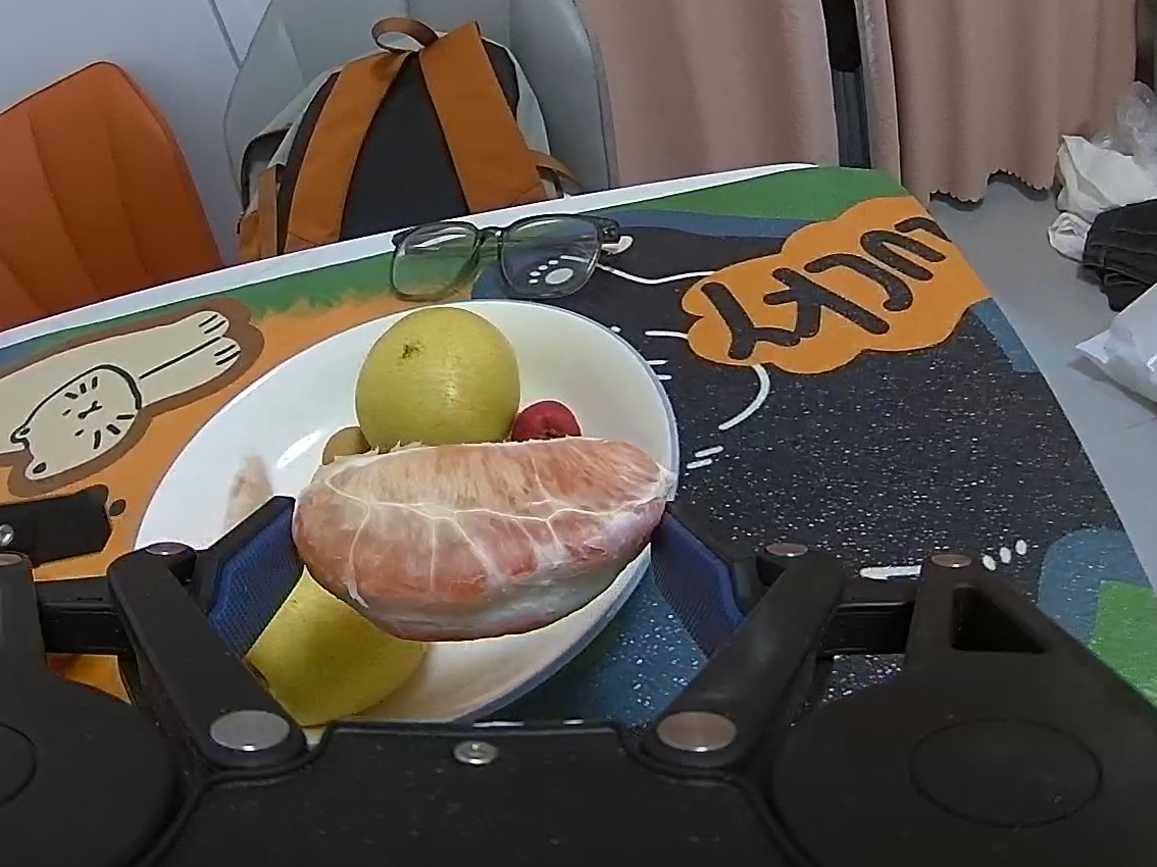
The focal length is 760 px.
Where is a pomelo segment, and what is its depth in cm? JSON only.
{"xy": [466, 541], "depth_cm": 11.4}
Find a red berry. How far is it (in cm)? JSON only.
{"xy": [546, 417], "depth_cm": 27.4}
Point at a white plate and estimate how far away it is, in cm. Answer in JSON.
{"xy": [280, 421], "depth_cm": 32.7}
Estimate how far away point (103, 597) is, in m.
0.08
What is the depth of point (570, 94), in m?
0.70
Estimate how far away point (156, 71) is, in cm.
106.2
